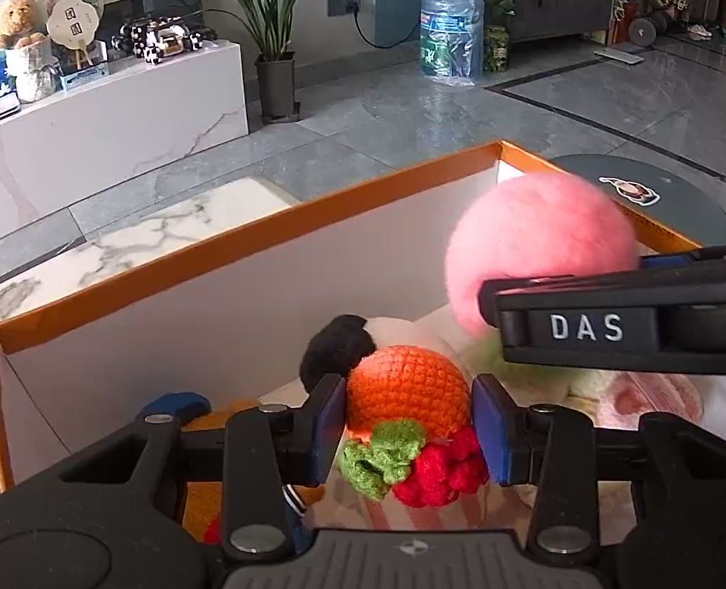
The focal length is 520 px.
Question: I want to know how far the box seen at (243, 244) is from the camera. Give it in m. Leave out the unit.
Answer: 0.224

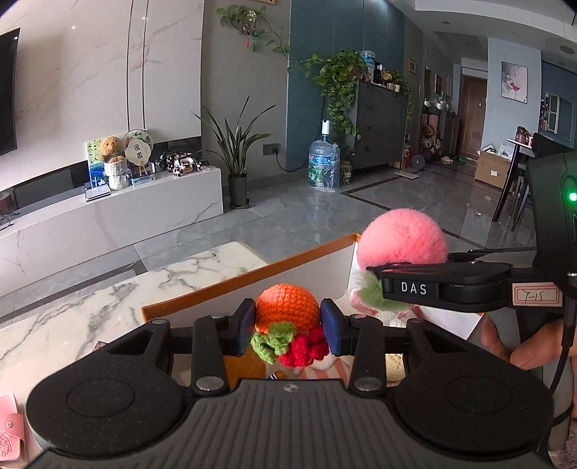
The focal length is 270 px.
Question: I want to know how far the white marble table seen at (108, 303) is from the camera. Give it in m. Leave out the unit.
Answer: 0.366

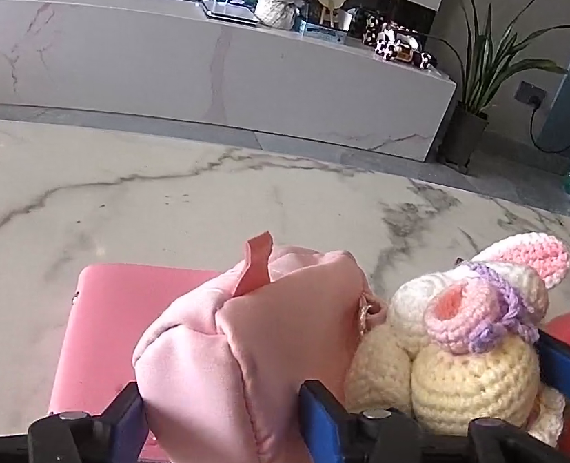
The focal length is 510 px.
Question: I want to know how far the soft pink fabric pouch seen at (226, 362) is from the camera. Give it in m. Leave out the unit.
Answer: 0.118

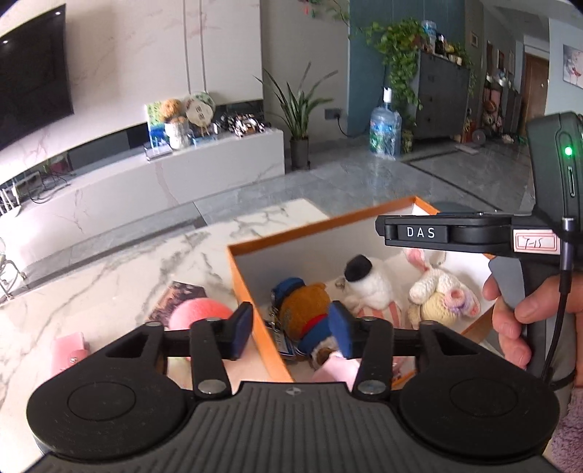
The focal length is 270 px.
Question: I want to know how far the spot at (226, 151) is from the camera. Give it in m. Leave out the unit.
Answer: 1.438

